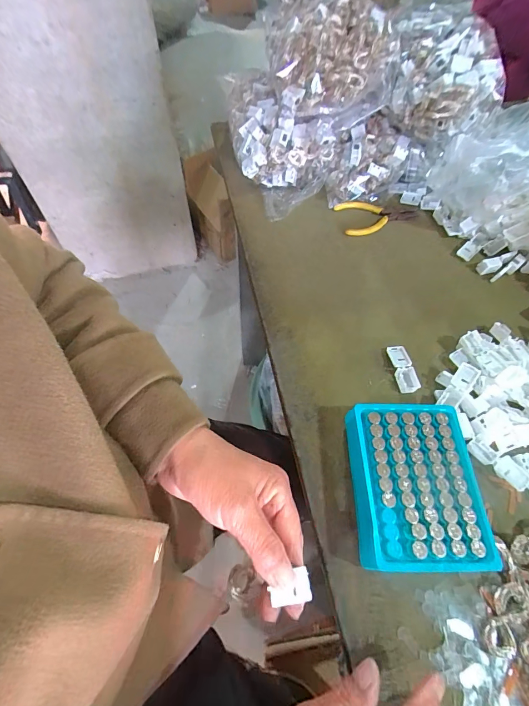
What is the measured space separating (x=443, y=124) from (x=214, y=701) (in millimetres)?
679

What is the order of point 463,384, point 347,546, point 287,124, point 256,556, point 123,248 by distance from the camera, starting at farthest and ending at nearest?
point 123,248 → point 287,124 → point 463,384 → point 347,546 → point 256,556

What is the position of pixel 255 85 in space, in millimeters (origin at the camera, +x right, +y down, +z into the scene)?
(-13, -384, 510)

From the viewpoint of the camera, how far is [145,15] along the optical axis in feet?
2.344

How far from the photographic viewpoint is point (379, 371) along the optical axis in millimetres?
383

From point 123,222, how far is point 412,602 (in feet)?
3.975

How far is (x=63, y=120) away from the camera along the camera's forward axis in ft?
2.729

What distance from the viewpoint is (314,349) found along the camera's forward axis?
392 mm

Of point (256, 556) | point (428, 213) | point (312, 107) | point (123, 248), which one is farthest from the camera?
point (123, 248)

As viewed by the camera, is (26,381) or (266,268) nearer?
(26,381)

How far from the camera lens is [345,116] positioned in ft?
1.391

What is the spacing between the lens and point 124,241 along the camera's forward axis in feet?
3.949

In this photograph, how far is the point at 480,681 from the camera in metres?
0.253

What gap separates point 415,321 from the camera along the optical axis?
0.413 meters

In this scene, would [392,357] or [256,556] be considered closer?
[256,556]

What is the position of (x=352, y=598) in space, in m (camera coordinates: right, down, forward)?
(0.069, 0.193, 0.279)

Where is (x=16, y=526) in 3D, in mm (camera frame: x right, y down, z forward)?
(-121, 84, 172)

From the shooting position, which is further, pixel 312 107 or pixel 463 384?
pixel 312 107

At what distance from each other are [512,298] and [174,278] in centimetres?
110.6

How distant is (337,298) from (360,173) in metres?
0.193

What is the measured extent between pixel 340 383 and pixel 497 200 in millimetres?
305

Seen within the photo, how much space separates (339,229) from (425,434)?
0.991ft

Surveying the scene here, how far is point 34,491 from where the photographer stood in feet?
0.614
